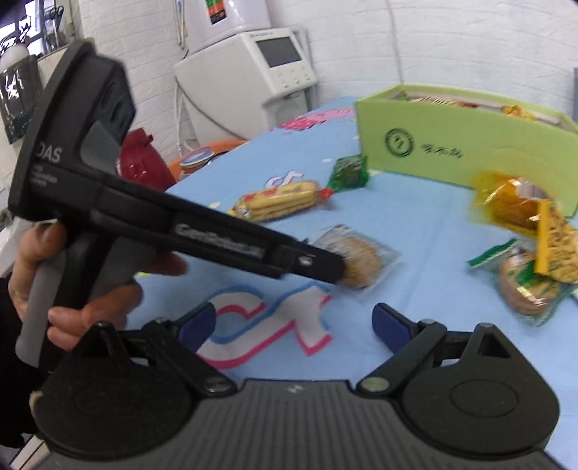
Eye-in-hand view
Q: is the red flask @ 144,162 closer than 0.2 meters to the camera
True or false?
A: false
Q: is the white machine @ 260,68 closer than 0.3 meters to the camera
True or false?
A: false
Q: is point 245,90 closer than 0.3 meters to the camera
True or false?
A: false
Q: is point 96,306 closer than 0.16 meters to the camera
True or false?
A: true
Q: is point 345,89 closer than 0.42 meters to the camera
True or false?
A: false
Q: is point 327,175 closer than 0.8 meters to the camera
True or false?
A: true
